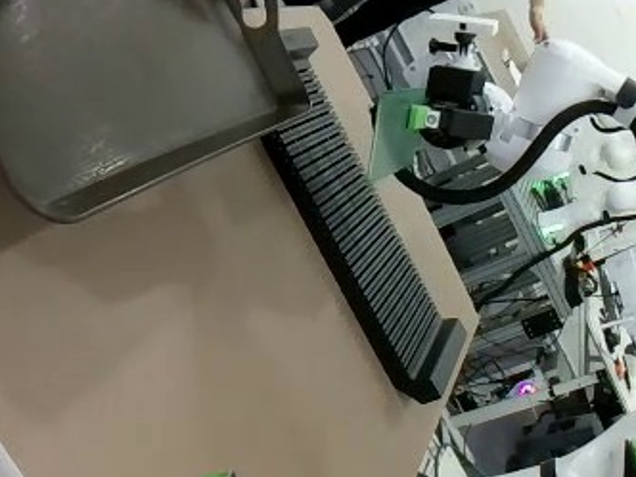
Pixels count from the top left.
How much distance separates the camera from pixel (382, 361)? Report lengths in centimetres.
81.6 cm
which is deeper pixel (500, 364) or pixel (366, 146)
Pixel (500, 364)
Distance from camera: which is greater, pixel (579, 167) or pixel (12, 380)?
Pixel (579, 167)
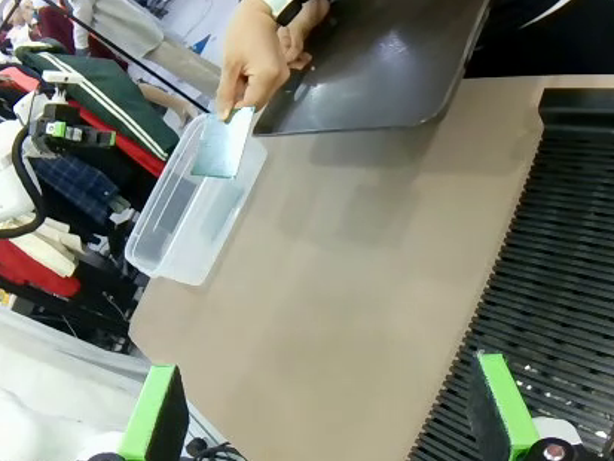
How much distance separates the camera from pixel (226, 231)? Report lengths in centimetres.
96.8 cm
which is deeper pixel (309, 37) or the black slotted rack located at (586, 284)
Pixel (309, 37)
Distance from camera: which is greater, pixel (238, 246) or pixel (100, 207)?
Pixel (100, 207)
